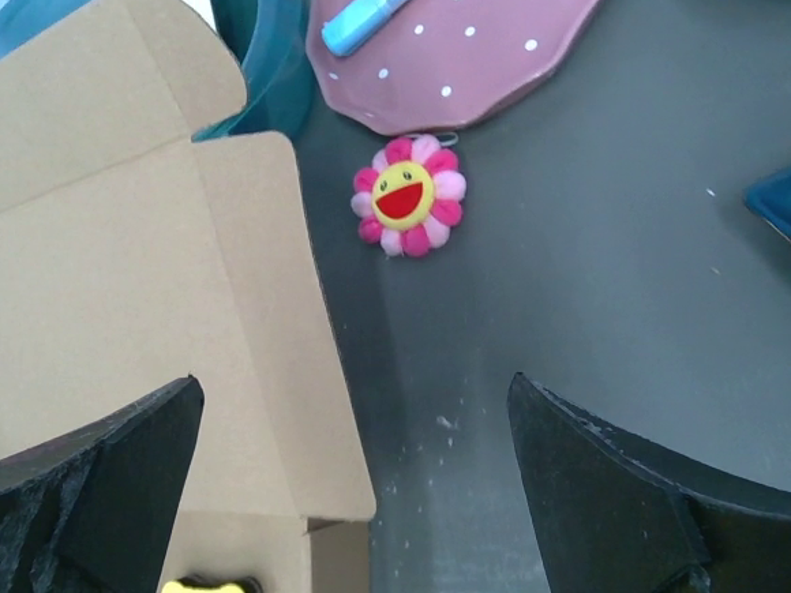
The answer for where the flower toy located at (409, 195) is vertically in the image relative to the dotted plate located at (464, 52) is down.
Moving the cardboard located at (115, 256) over to the dotted plate located at (464, 52) requires a horizontal shift in the frame to the right.
In image terms, the vertical direction the cardboard located at (115, 256) must move to reach the dotted plate located at (464, 52) is up.
Horizontal move in the image needed to bring the cardboard located at (115, 256) to the flower toy located at (409, 195): right.
